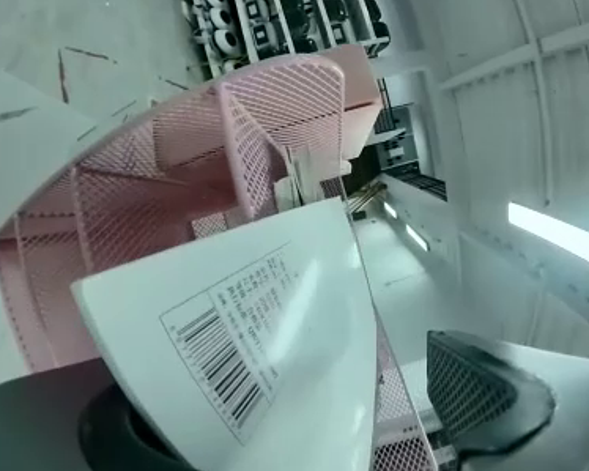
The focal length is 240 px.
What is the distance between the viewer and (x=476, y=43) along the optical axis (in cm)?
159.1

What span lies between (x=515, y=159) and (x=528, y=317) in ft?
6.198

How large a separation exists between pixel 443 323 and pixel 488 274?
102.9 centimetres

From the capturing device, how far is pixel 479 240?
255.6cm

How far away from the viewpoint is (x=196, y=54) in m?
2.159

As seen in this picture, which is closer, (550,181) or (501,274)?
(550,181)

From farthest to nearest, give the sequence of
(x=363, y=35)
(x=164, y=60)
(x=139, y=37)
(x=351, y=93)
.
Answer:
(x=363, y=35) > (x=164, y=60) > (x=139, y=37) > (x=351, y=93)

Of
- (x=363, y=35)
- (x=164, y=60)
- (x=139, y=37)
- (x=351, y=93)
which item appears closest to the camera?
(x=351, y=93)

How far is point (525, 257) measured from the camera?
6.243 ft

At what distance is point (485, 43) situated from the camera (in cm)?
146.6

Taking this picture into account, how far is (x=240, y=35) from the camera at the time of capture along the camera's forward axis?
2.243m

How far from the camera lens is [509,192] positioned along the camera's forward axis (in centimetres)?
195.6

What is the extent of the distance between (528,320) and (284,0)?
4.713 meters

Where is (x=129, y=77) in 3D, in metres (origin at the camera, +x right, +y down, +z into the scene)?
(-1.125, -1.007, 1.258)

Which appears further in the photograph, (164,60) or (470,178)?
(470,178)

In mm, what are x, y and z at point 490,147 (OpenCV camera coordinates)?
(2210, -1000, 2050)

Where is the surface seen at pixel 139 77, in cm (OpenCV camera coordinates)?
(-112.1, -106.6, 134.9)

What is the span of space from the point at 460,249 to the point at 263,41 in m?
3.962

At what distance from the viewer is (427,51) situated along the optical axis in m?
2.214

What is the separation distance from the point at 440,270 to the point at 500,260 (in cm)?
210.0

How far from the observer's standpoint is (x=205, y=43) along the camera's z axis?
2.096 m

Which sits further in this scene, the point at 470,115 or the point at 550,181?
the point at 470,115

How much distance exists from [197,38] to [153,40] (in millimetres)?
799
